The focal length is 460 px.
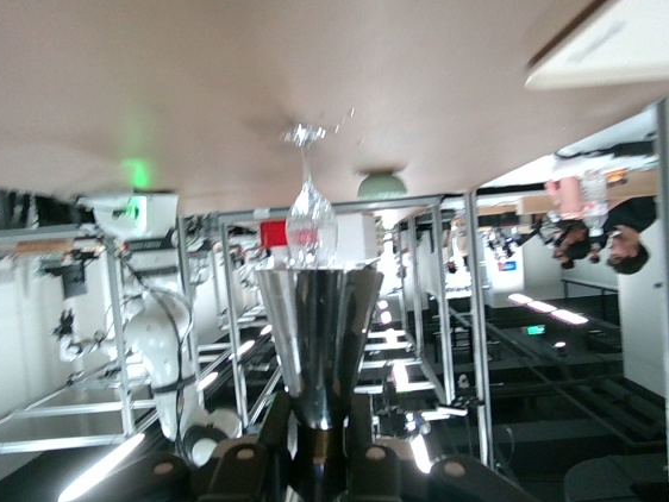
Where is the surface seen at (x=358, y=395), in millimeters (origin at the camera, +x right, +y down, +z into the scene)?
(8, 49, 156)

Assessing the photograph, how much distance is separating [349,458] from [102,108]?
1.665ft

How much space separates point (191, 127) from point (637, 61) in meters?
0.526

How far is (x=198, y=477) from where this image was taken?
11.6cm

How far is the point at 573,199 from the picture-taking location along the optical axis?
1664 millimetres

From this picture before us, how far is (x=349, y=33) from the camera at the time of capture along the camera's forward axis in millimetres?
373

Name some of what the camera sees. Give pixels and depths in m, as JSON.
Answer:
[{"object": "shiny metal cone cup", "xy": [319, 317], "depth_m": 0.128}]

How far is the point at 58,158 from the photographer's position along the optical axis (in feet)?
2.375

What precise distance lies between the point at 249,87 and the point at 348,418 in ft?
1.358

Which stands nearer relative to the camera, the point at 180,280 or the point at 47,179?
the point at 47,179

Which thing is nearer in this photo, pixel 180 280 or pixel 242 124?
pixel 242 124

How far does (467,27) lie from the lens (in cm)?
37.5

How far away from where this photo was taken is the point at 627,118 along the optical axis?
0.756m

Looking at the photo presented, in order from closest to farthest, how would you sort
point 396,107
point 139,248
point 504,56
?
point 504,56 < point 396,107 < point 139,248

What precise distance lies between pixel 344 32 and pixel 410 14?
0.054 metres

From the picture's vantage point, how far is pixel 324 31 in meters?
0.365

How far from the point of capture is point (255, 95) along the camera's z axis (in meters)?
0.506

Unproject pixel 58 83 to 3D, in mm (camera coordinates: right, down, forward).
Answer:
(-250, -152, 428)
